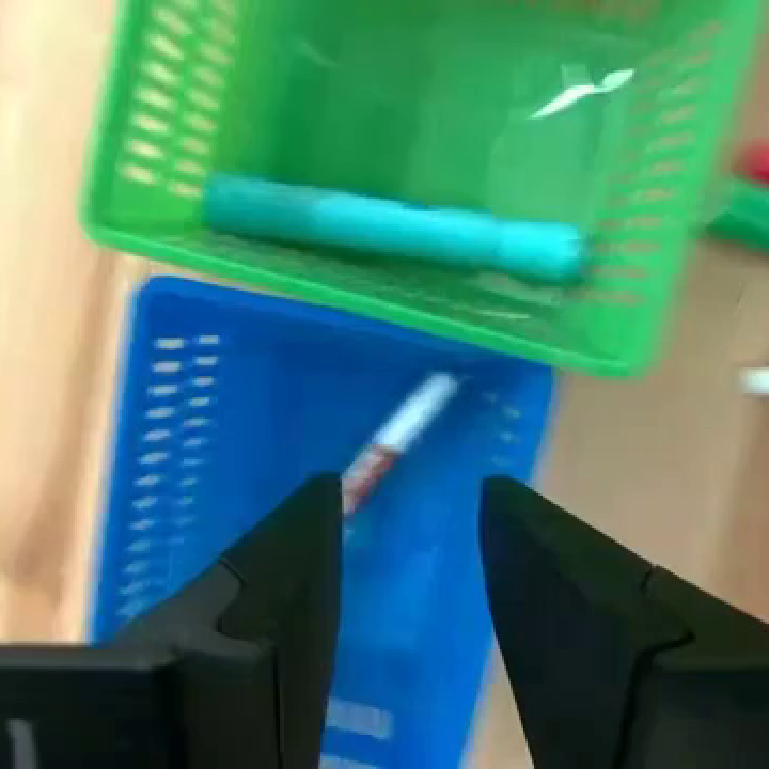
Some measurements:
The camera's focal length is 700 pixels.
Prompt: If the robot was trying to centre the green basket at (131, 201), did its aim overshoot to the right?
Response: Yes.

Prompt: If you guide a person sharing the camera's view toward the blue basket at (184, 473) by clock directions, with 12 straight ahead, is it closer to 3 o'clock or 9 o'clock?
Response: 9 o'clock.

